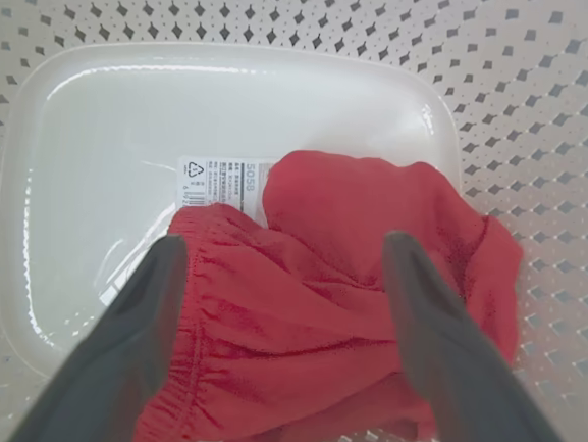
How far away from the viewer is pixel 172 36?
0.265 m

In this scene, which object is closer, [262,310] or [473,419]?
[473,419]

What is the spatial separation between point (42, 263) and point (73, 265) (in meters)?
0.017

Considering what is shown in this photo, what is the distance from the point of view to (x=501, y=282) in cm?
22.1

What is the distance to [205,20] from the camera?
25.3cm

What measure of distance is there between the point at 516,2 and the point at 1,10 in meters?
0.223

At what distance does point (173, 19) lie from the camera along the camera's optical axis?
0.252 meters

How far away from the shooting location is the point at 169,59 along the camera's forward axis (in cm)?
27.7

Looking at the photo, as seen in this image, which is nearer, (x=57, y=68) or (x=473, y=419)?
(x=473, y=419)

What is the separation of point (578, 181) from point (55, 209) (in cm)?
25.5

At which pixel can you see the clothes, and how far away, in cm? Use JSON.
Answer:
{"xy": [300, 334], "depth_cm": 19.9}

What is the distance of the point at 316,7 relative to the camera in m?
0.235

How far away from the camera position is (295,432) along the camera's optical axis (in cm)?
20.9

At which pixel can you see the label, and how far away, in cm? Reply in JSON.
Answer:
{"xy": [216, 181], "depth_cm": 27.9}

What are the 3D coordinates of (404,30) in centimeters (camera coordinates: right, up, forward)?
(5.4, 9.3, 24.2)

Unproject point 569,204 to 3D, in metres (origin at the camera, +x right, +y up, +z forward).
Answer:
(0.114, 0.007, 0.205)

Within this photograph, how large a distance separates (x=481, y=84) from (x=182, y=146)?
15.9cm

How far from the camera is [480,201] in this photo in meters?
0.258

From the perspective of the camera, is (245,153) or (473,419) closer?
(473,419)
